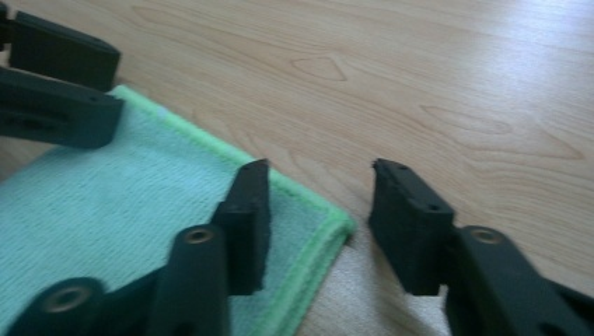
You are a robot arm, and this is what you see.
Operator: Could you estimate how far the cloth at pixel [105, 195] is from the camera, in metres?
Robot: 0.103 metres
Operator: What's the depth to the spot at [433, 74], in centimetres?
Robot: 14.6 centimetres
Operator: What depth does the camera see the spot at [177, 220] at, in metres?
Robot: 0.093 metres
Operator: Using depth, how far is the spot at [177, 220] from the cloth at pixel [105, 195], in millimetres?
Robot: 31 millimetres
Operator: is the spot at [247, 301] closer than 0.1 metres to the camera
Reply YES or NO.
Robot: YES
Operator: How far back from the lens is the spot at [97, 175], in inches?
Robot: 4.8 inches
